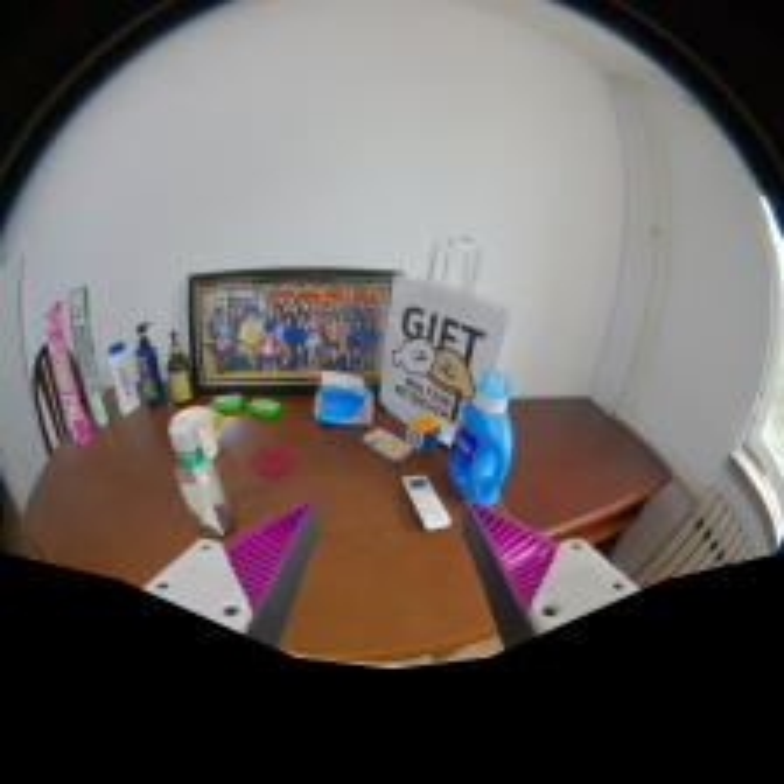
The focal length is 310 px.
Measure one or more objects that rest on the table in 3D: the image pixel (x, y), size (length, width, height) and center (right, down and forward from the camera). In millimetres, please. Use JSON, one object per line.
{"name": "clear plastic bottle", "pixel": [197, 481], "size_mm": [66, 56, 188], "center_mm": [-277, 144, 368]}
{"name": "white remote control", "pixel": [432, 512], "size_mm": [131, 44, 23], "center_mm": [58, 197, 517]}

